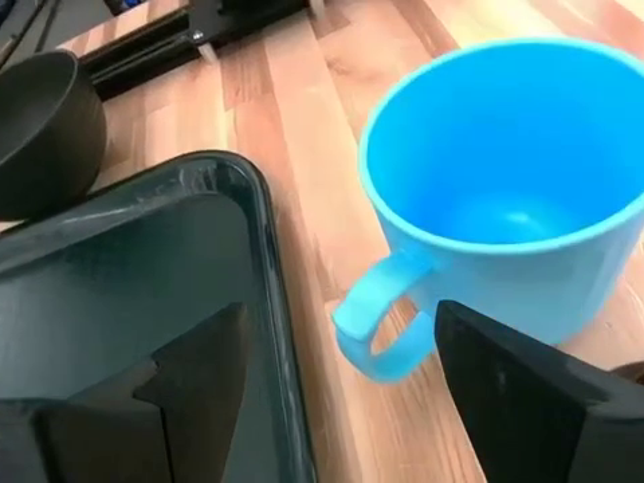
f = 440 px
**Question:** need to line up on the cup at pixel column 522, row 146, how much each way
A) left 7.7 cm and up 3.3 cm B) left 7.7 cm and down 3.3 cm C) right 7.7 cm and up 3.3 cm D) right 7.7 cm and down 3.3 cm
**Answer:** C) right 7.7 cm and up 3.3 cm

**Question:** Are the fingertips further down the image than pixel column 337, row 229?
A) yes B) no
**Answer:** A) yes

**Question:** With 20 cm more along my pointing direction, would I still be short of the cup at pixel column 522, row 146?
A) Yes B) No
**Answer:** B) No

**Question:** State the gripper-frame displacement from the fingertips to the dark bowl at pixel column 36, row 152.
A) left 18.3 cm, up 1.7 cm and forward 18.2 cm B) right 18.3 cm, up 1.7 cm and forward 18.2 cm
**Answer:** A) left 18.3 cm, up 1.7 cm and forward 18.2 cm

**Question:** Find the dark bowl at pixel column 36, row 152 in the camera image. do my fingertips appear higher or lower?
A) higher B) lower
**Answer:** B) lower

